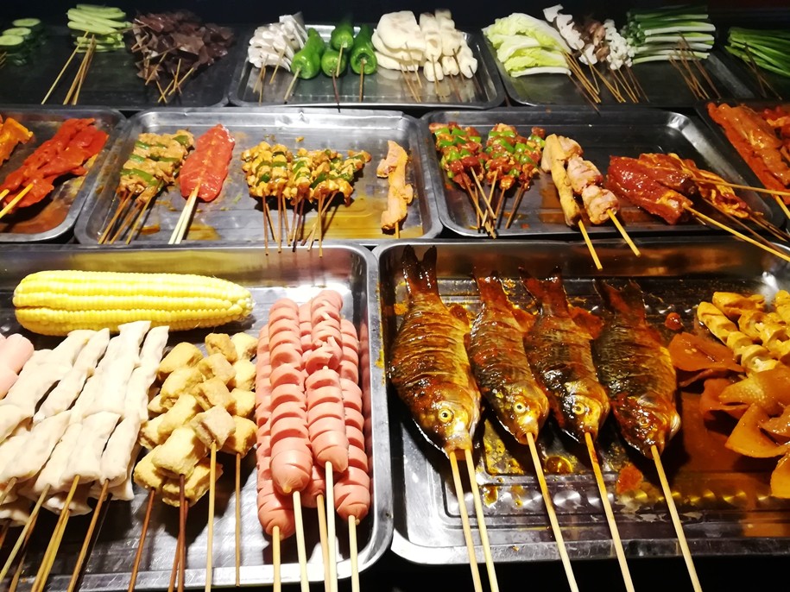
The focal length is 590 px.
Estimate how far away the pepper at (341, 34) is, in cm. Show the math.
Edge pixels: (346, 20), (346, 52)
True size ≈ 4.8 cm
Size in pixels = 52 - 20 = 32 px
Depth = focal length × true size / size in pixels = 590 × 4.8 / 32 = 88.5 cm
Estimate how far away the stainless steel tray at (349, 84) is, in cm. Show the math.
Edge pixels: (231, 80), (501, 80)
True size ≈ 40.5 cm
Size in pixels = 501 - 231 = 270 px
Depth = focal length × true size / size in pixels = 590 × 40.5 / 270 = 88.5 cm
